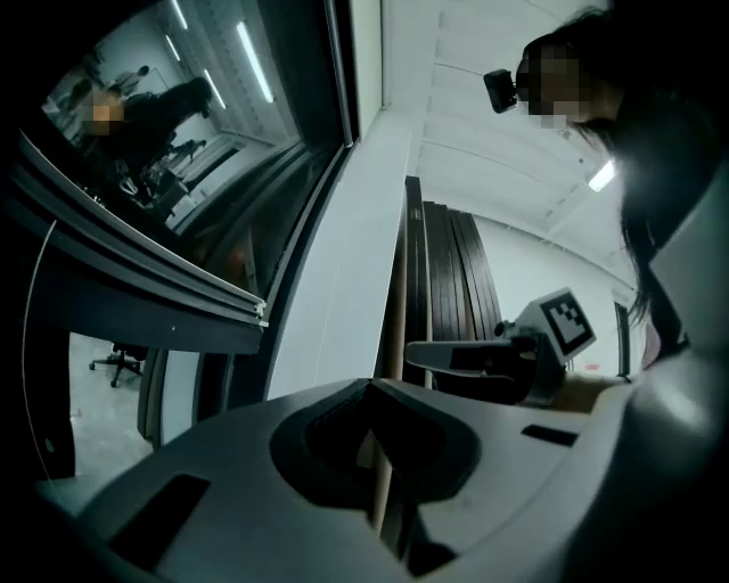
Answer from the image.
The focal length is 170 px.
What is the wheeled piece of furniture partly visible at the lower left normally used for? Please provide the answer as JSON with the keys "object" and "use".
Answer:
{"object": "office chair", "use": "sitting, typically at a desk"}
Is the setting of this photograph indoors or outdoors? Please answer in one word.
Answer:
Indoors
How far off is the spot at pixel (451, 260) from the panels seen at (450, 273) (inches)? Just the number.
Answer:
2.6
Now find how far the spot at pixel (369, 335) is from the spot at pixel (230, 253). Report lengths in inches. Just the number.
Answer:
14.1
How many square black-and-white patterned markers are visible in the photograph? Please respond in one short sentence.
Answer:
There is one square black-and-white patterned marker visible.
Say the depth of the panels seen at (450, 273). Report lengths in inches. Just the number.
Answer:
25.4
